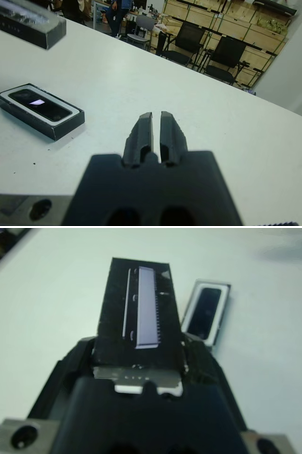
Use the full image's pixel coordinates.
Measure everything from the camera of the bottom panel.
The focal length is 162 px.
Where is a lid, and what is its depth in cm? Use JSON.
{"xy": [138, 312], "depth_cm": 11.2}
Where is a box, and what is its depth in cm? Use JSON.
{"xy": [189, 311], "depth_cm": 24.2}
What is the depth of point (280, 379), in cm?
19.6
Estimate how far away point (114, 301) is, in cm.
11.7
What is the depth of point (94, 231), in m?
0.442
